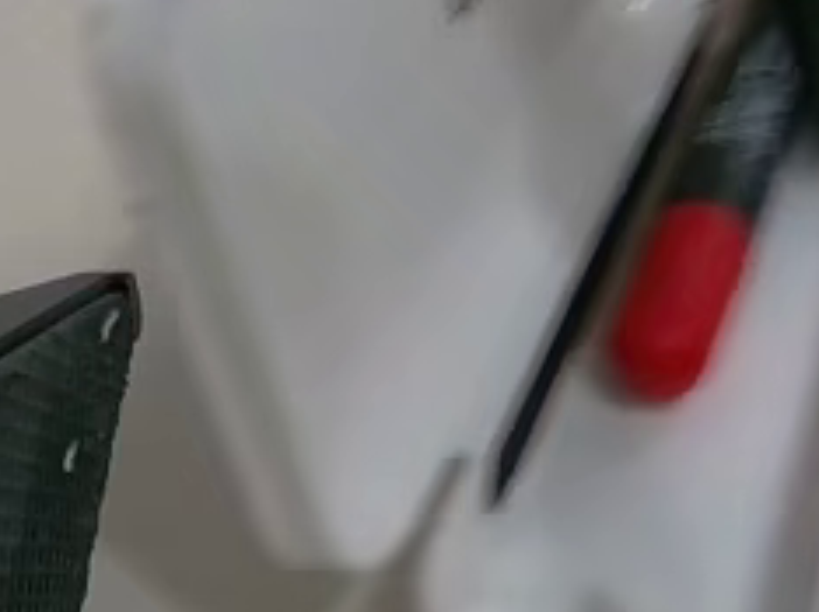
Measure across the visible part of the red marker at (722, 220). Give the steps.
Actual span ≈ 1.3 cm
Opposite edges: (671, 200), (752, 233)
Apparent span = √((752 − 671)² + (233 − 200)²) = 87 px
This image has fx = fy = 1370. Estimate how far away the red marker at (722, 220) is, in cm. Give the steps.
Distance = focal length × actual span ÷ apparent span = 1370 × 1.3 ÷ 87 = 20.5 cm
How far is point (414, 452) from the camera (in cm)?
16.5
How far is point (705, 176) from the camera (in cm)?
21.3
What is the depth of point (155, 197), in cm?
12.5
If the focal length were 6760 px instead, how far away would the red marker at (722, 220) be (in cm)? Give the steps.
Distance = focal length × actual span ÷ apparent span = 6760 × 1.3 ÷ 87 = 101.0 cm
